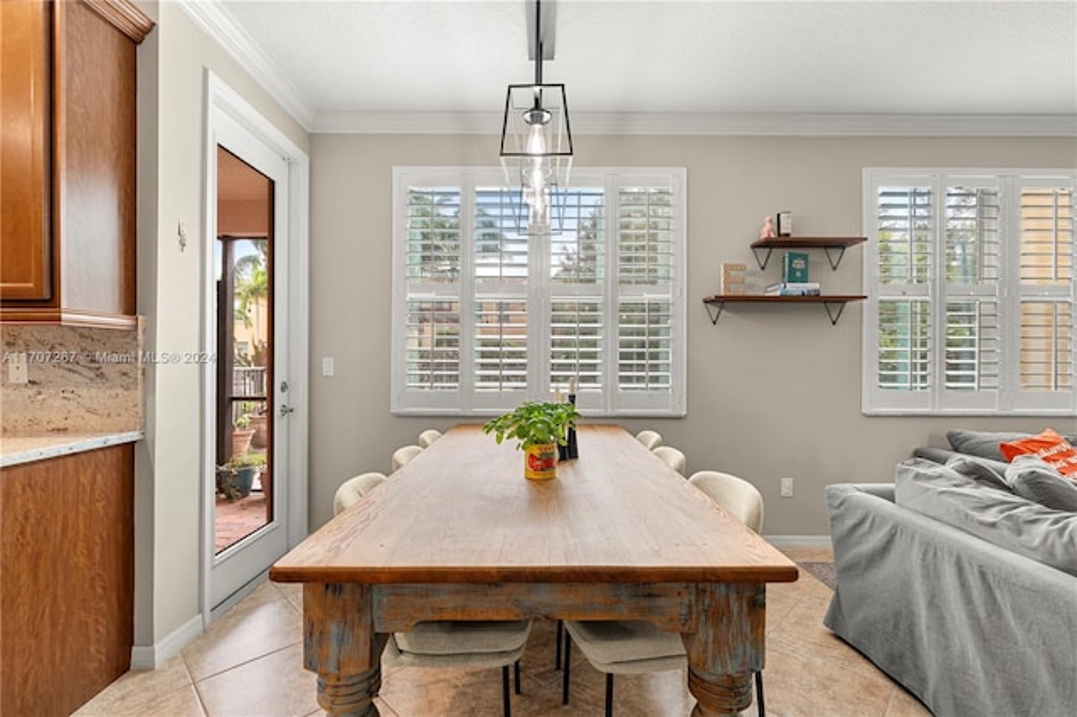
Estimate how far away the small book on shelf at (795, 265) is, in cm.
347.3
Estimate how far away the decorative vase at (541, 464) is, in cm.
192.7
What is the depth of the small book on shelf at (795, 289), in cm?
340.0
